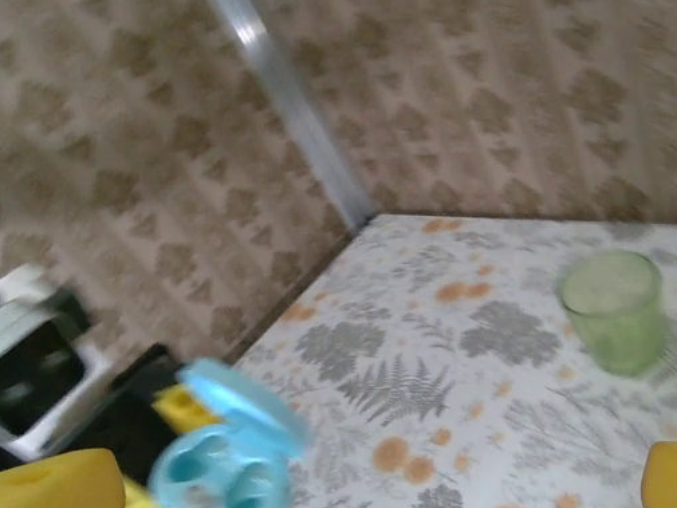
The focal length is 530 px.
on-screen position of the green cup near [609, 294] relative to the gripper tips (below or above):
above
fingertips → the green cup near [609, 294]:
43.1 cm
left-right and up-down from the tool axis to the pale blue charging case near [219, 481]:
left by 6.0 cm / down by 8.4 cm
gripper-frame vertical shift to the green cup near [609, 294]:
down by 14.4 cm
